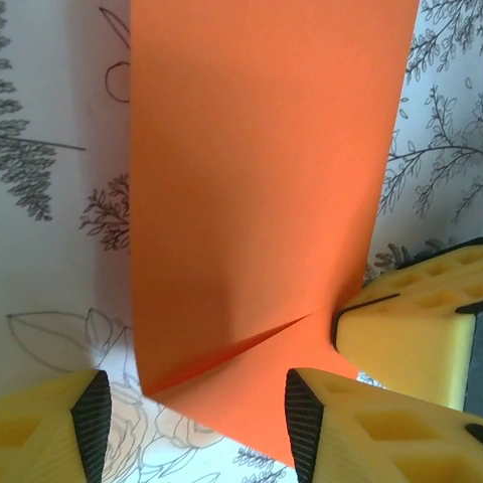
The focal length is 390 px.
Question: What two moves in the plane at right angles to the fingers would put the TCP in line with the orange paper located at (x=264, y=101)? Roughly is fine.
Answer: Right by 2 centimeters, up by 6 centimeters

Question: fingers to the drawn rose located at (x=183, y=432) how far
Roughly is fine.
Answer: ~4 centimeters

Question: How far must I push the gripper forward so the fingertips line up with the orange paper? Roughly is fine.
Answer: ~3 centimeters

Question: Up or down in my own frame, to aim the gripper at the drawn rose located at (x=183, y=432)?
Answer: Down

